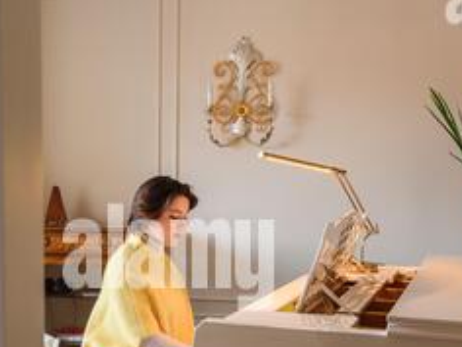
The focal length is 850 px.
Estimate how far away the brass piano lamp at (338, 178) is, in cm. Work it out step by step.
Opposite edges: (262, 150), (375, 234)
Actual span ≈ 45.2 cm
Apparent span = √((375 - 262)² + (234 - 150)²) = 141 px
Depth = focal length × actual span / apparent span = 850 × 45.2 / 141 = 272.5 cm
